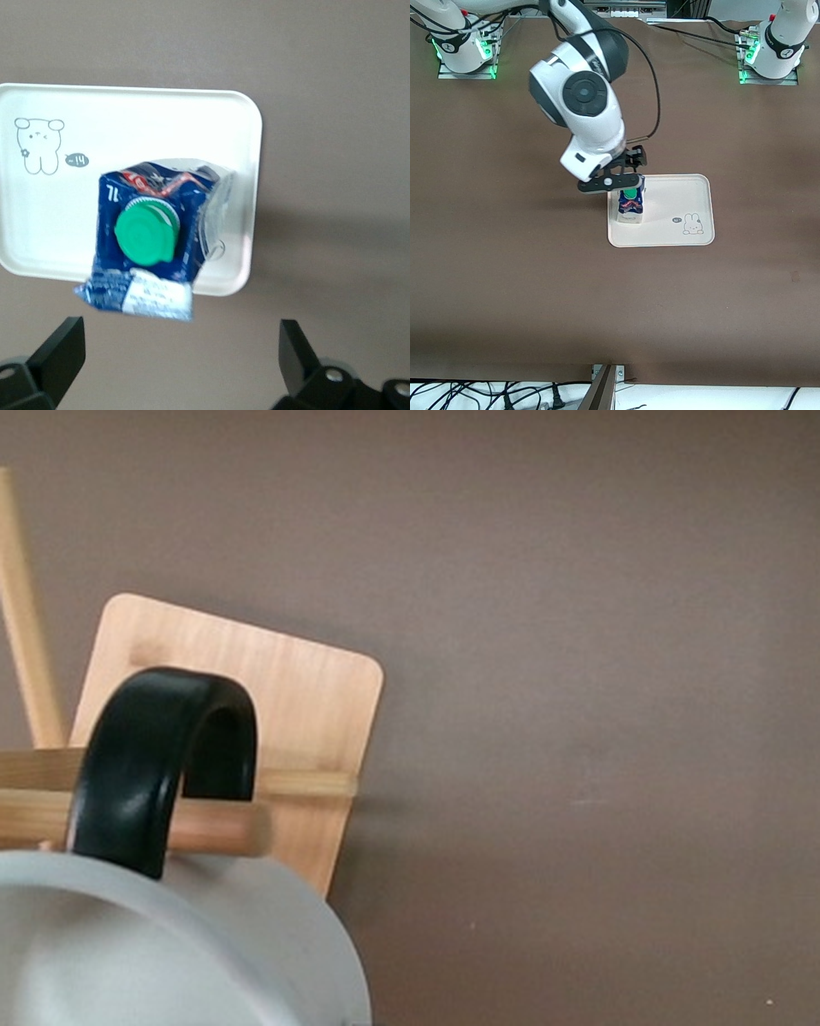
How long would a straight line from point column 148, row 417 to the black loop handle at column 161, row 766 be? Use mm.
413

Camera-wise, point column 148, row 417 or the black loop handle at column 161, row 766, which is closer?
black loop handle at column 161, row 766

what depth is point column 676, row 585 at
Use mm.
486

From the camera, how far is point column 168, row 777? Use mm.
133

